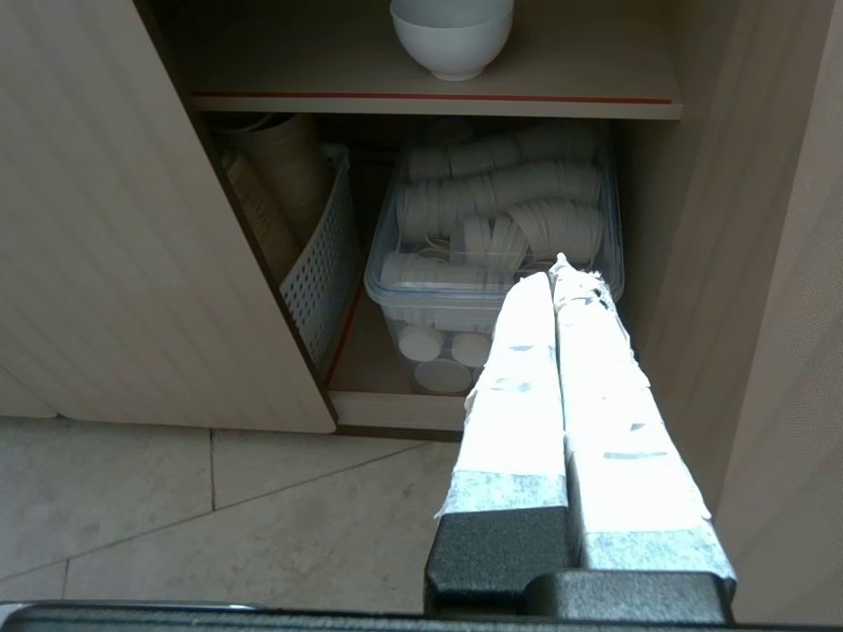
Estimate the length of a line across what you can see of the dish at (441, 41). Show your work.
True span ≈ 10.3 cm
Opposite edges: (399, 41), (507, 41)
Span in the image = 507 − 399 = 108 px
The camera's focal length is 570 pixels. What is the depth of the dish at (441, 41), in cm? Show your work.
Distance = focal length × true span / span in the image = 570 × 10.3 / 108 = 54.4 cm
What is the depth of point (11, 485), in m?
0.830
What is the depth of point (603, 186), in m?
0.803
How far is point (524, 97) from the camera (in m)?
0.537
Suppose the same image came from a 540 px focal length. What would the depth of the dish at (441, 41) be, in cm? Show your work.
Distance = focal length × true span / span in the image = 540 × 10.3 / 108 = 51.5 cm
